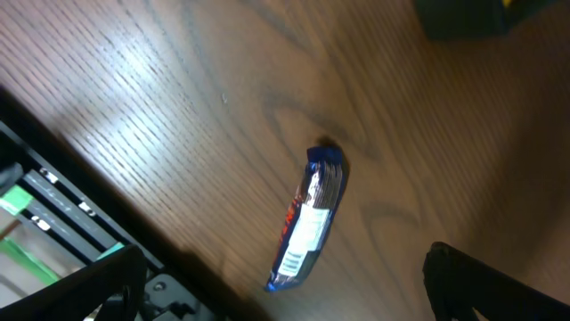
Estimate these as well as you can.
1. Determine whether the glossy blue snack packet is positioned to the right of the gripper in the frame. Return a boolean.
true
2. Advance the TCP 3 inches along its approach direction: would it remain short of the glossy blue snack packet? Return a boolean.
true
